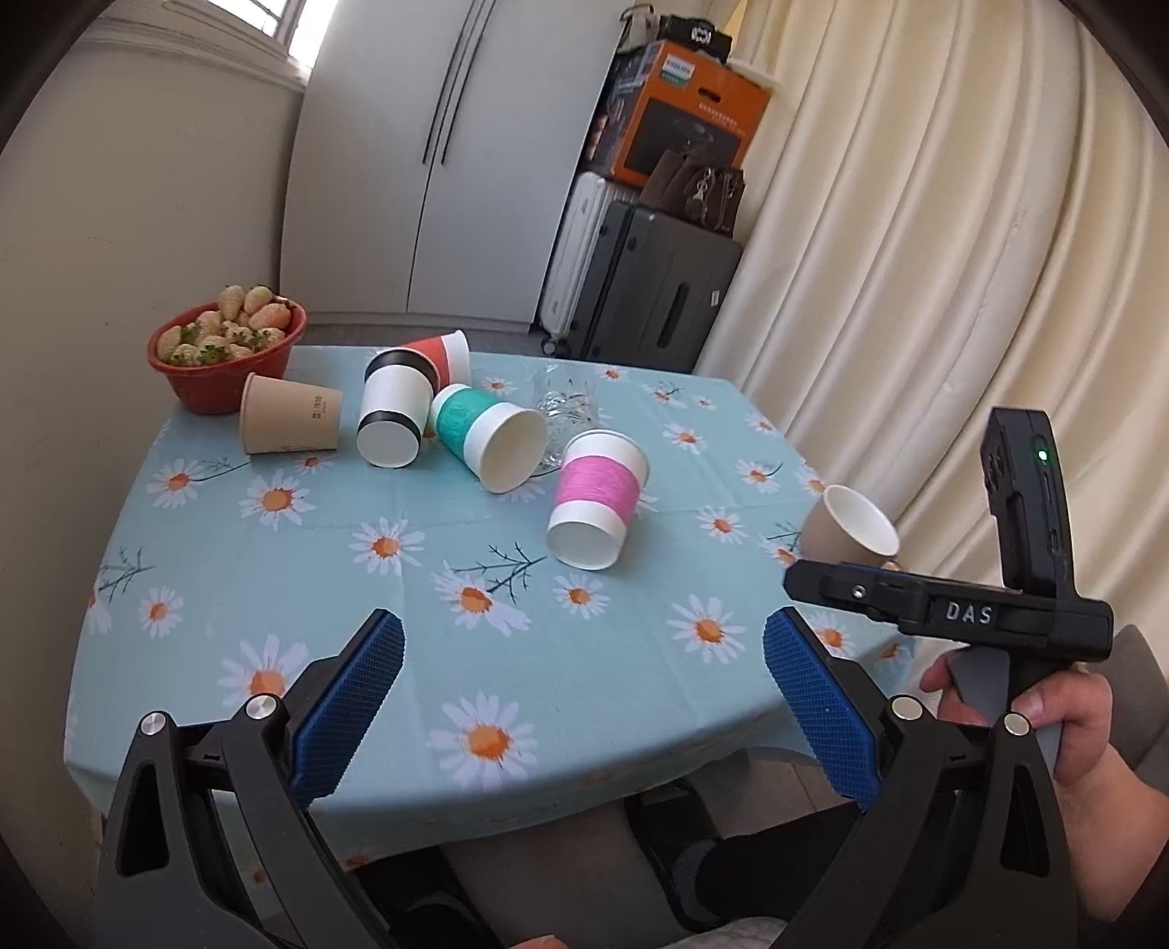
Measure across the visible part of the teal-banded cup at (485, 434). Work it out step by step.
Physical size: about 6.0 cm
Opposite edges: (472, 471), (498, 400)
Size in the image = sqrt((498 - 472)^2 + (471 - 400)^2) = 76 px
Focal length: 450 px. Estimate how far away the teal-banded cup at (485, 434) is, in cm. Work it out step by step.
Depth = focal length * physical size / size in the image = 450 * 6.0 / 76 = 35.5 cm
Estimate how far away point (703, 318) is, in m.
1.334
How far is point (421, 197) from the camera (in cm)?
121.8
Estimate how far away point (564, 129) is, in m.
1.195
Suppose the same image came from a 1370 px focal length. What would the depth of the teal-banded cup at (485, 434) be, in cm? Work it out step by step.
Depth = focal length * physical size / size in the image = 1370 * 6.0 / 76 = 108.2 cm
